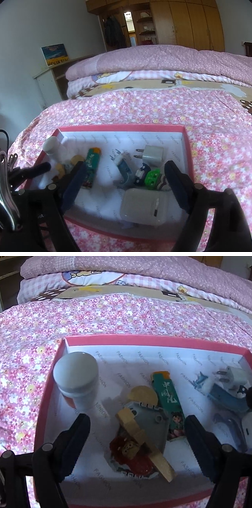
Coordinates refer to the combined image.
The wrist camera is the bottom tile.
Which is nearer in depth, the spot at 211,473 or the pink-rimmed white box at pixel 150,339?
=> spot at 211,473
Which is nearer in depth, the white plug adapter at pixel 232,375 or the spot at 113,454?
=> spot at 113,454
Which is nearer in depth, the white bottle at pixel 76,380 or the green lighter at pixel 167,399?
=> white bottle
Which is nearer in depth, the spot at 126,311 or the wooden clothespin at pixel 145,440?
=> wooden clothespin at pixel 145,440
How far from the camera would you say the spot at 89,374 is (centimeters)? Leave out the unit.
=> 12
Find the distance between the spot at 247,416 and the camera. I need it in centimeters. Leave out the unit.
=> 12
